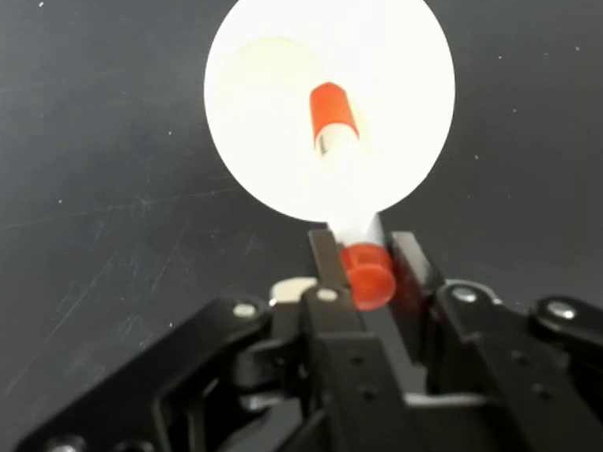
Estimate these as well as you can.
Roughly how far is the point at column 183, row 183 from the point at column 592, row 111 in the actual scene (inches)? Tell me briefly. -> I get 9.6 inches.
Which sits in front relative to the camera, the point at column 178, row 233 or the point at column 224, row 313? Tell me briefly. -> The point at column 224, row 313 is in front.
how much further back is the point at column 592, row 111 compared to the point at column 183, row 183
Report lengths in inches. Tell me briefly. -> It's 2.1 inches farther away.
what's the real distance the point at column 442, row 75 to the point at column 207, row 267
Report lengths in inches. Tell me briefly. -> ~6.5 inches
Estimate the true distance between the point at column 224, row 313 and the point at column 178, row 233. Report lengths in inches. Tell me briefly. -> 7.7 inches
